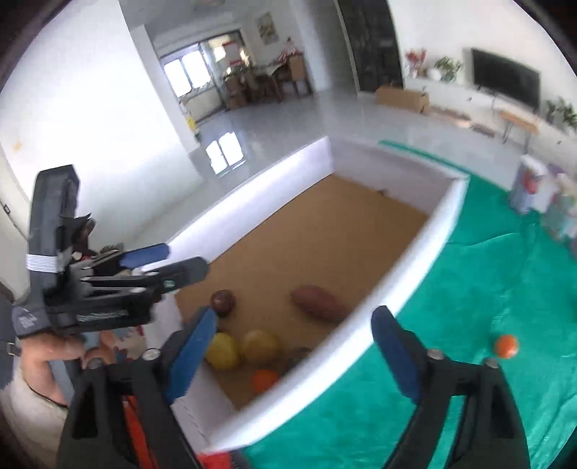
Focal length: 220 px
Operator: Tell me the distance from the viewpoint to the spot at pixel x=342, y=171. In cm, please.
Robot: approx. 45.6 cm
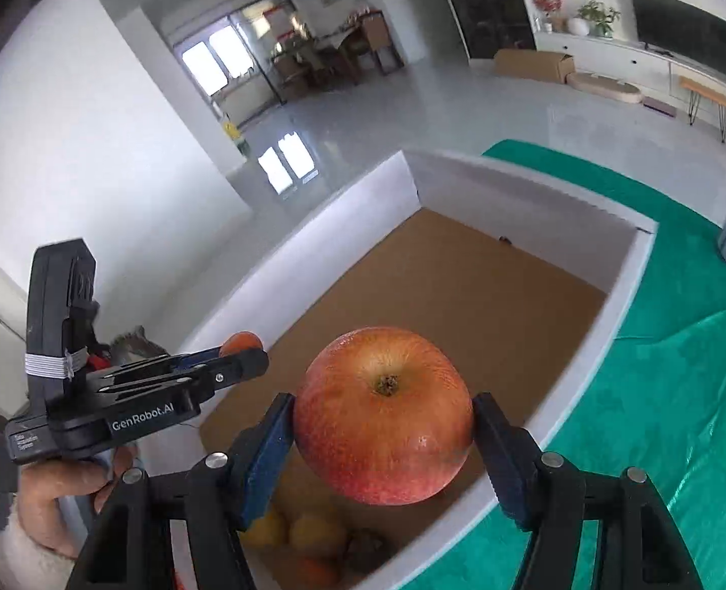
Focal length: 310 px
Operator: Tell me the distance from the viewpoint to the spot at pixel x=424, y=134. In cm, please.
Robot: approx. 176.7 cm
